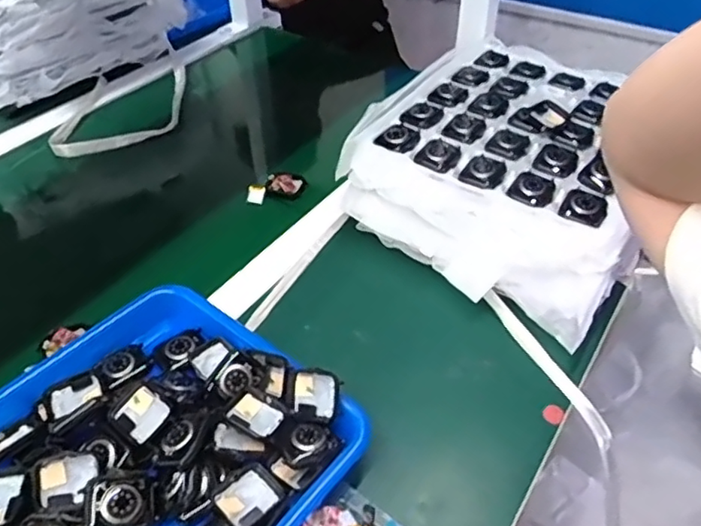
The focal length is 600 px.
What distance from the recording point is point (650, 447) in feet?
2.630

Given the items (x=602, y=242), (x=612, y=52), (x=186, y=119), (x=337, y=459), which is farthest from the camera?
(x=612, y=52)

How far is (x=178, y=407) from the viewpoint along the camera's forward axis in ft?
1.432

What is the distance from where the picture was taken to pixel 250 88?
105.0 centimetres

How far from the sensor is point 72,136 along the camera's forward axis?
790mm

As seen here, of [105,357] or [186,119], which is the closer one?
[105,357]

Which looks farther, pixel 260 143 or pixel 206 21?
pixel 260 143

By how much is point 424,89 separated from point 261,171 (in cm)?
56.1

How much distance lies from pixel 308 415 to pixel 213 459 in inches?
2.85

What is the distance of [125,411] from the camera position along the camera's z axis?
0.442m

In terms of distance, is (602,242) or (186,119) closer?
(602,242)

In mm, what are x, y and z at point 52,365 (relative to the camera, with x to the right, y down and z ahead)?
(-235, 81, 480)

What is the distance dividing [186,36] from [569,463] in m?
0.836

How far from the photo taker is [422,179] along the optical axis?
0.553m

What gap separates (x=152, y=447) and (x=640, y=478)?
64.9cm

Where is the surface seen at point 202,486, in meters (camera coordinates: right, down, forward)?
(-0.099, 0.150, 0.408)

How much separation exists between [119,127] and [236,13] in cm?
28.6

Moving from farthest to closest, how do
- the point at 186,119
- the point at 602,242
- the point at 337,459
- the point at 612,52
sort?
1. the point at 612,52
2. the point at 186,119
3. the point at 602,242
4. the point at 337,459

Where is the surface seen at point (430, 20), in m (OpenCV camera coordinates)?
(0.174, -0.525, 1.273)

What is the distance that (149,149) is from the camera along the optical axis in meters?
0.904

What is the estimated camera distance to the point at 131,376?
1.591 feet

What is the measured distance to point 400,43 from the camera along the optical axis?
137.1 centimetres

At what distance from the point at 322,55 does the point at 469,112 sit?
62.0 cm
